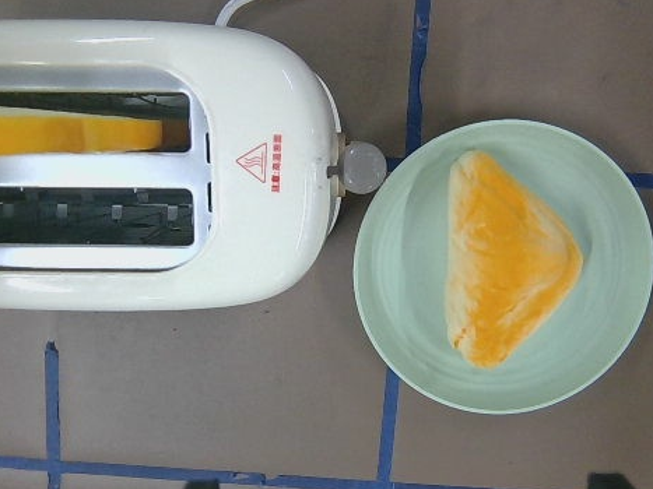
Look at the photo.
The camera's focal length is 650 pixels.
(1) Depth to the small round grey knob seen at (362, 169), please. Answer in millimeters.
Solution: about 309 mm
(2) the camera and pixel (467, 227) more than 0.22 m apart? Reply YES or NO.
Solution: YES
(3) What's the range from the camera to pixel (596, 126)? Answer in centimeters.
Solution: about 43.0 cm
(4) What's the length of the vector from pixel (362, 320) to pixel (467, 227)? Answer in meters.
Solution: about 0.093 m
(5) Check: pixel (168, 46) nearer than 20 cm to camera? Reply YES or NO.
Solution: NO
